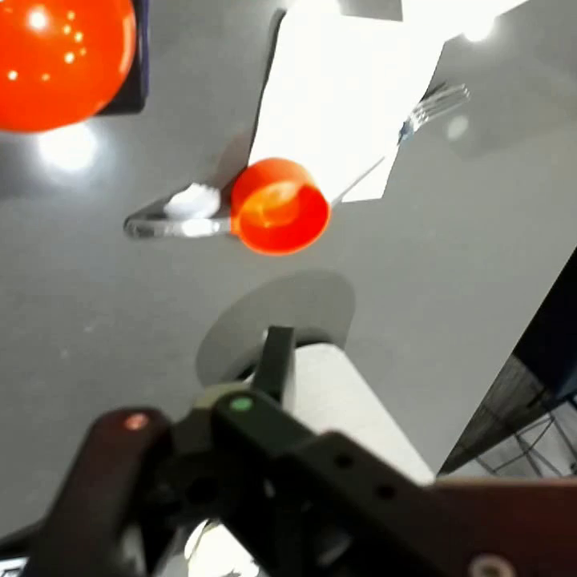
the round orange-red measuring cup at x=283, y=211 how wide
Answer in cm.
Probably around 7.2 cm.
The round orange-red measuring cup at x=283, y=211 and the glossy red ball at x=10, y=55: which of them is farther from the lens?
The round orange-red measuring cup.
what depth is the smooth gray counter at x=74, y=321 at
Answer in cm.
Looks like 45.7 cm.
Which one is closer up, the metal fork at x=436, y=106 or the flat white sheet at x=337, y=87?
The flat white sheet sits closer.
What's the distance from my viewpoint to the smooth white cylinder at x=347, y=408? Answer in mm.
608 mm, roughly.
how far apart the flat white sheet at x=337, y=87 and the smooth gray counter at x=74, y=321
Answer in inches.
Looks like 10.7 in.
